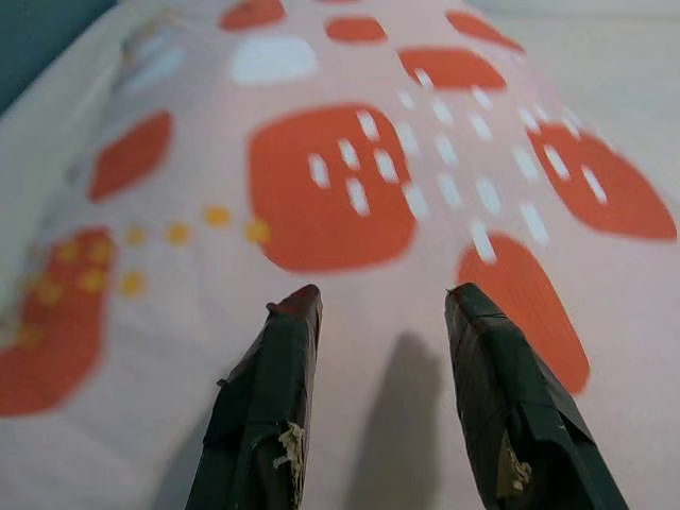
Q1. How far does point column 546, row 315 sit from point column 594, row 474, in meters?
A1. ~0.084m

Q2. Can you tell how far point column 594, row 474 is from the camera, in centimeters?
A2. The camera is 6.3cm from point column 594, row 474.

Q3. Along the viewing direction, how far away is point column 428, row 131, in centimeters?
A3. It's roughly 19.1cm from the lens.

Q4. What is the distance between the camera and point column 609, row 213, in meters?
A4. 0.175m.

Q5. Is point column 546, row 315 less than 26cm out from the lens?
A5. Yep

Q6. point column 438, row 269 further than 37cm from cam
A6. Nope

